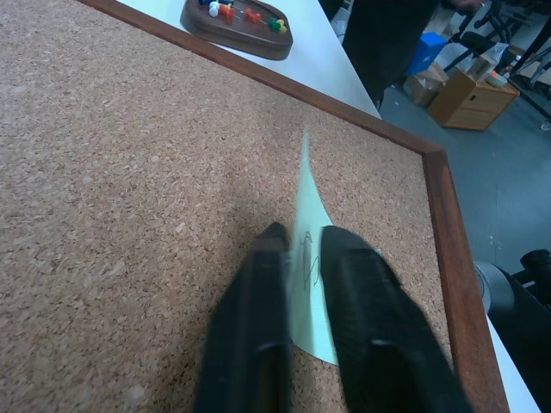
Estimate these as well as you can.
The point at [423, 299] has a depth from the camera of 5 in.
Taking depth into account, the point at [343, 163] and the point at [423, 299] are 3 in apart.
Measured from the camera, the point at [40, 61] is 6 in away.
